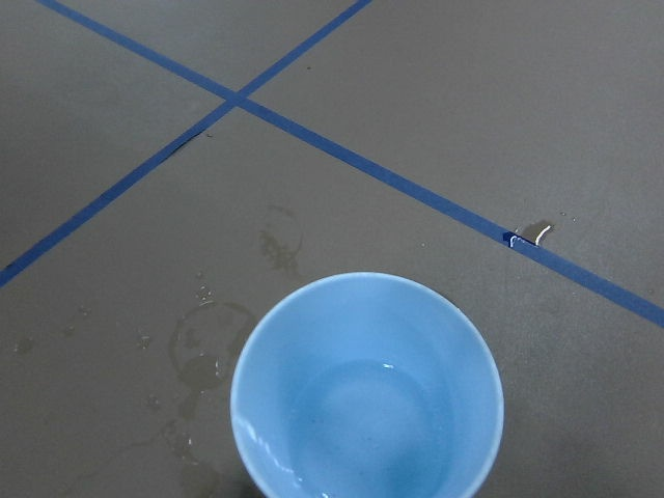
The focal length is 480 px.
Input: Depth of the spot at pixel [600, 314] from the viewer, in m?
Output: 0.234 meters
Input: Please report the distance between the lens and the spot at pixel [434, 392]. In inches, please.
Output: 7.4 inches
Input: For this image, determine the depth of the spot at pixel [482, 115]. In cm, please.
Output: 31.6 centimeters
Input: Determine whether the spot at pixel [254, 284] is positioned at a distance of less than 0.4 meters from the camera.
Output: yes
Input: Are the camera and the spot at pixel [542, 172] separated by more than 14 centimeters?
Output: yes
